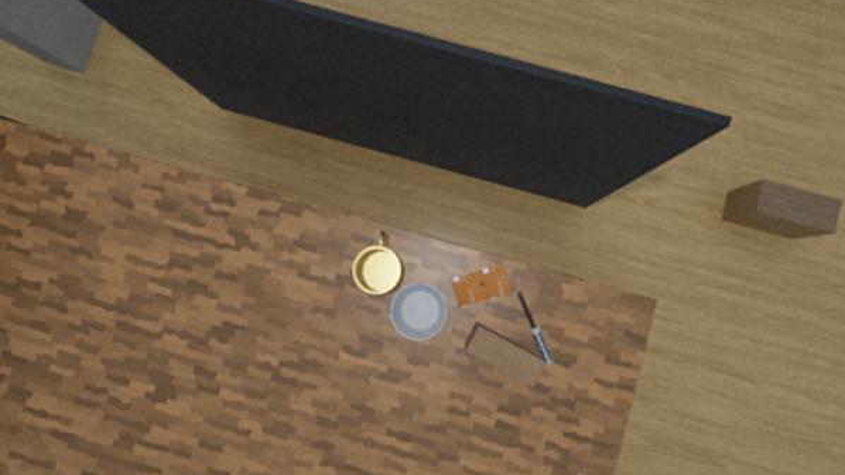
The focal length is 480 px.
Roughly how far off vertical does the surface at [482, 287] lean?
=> 72 deg.
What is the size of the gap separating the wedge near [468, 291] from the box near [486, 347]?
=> 3.7 cm.
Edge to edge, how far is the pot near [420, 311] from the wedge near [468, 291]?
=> 3.3 cm.
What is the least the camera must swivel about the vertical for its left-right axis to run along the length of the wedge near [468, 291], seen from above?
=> 16 deg.
